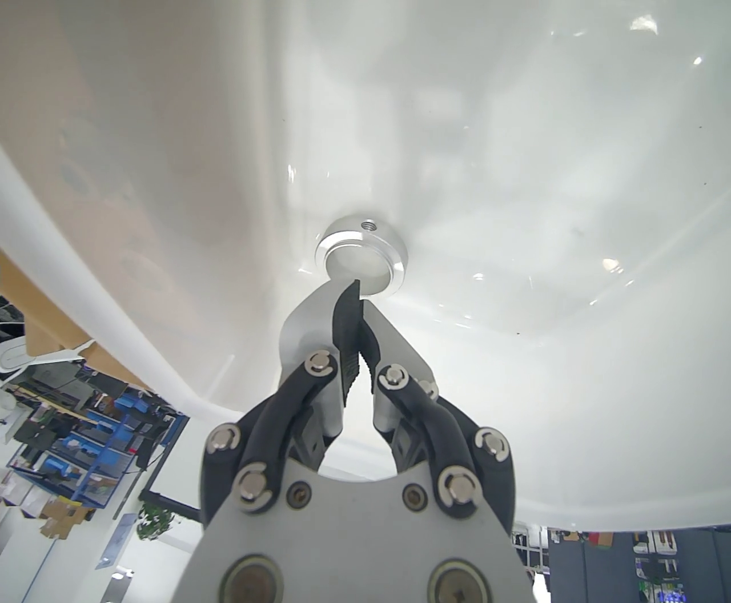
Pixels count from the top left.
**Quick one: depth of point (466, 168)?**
It's about 4.2 inches away.

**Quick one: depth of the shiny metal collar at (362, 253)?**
It's about 5.5 inches away.

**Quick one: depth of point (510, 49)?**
It's about 3.1 inches away.

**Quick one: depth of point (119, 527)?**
It's about 145.7 inches away.

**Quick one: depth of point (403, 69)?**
It's about 3.5 inches away.

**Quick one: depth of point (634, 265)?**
It's about 4.7 inches away.

